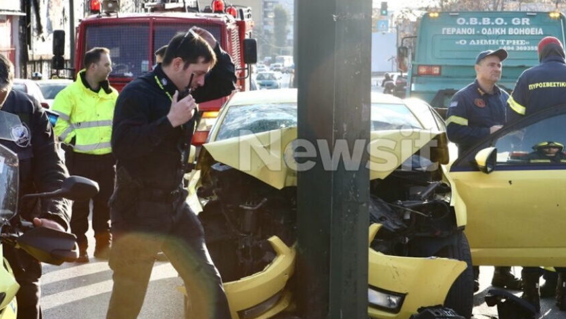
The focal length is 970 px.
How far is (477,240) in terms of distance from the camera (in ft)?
21.5

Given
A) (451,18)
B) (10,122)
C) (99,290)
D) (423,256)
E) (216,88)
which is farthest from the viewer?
(451,18)

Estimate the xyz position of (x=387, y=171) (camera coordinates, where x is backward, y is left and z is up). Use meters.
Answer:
(-5.78, -0.62, -0.07)

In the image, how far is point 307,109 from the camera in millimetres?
5389

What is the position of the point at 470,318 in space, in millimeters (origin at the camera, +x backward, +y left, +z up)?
(-6090, -1172, -991)

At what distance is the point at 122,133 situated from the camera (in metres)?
4.44

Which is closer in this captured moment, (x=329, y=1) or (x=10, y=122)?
(x=10, y=122)

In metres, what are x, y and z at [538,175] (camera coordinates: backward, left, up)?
(-6.57, -1.73, -0.10)

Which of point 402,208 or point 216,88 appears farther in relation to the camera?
point 402,208

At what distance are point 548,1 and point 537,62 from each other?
217ft

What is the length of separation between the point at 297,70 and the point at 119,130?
4.98ft

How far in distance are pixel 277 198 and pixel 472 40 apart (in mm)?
10442

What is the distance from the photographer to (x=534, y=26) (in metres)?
15.6

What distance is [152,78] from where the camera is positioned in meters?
4.61

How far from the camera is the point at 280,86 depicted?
51706 mm

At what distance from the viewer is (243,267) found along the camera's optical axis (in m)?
5.95

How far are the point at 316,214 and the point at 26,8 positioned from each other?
35.7 metres

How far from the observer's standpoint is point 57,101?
26.9 ft

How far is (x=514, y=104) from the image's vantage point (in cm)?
765

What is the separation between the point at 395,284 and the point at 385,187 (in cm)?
131

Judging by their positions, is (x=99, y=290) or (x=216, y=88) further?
(x=99, y=290)

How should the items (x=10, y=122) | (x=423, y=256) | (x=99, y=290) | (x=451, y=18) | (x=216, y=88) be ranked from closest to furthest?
(x=10, y=122) → (x=216, y=88) → (x=423, y=256) → (x=99, y=290) → (x=451, y=18)

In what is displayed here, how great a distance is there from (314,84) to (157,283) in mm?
2856
